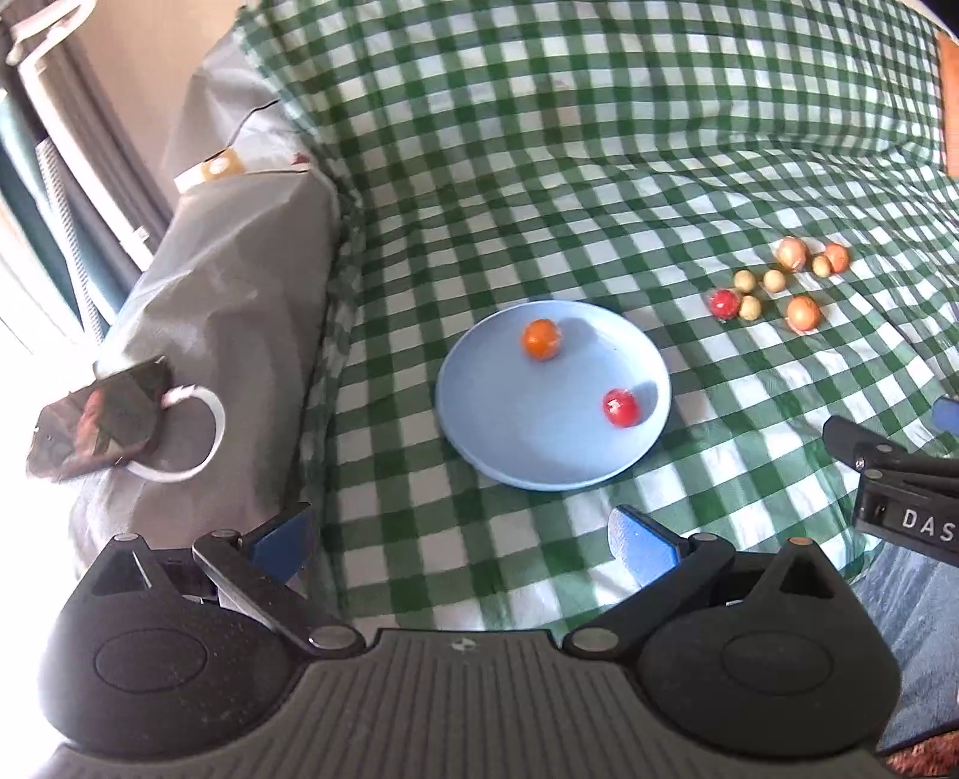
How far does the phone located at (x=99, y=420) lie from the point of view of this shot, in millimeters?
roughly 236 millimeters
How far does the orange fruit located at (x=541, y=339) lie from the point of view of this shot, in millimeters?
roughly 396 millimeters
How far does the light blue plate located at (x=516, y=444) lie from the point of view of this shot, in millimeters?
roughly 364 millimeters
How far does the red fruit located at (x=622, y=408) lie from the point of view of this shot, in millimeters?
roughly 345 millimeters
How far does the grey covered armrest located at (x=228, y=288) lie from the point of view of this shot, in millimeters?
roughly 339 millimeters
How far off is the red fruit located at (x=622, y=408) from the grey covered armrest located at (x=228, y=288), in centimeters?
roughly 34.8 centimeters
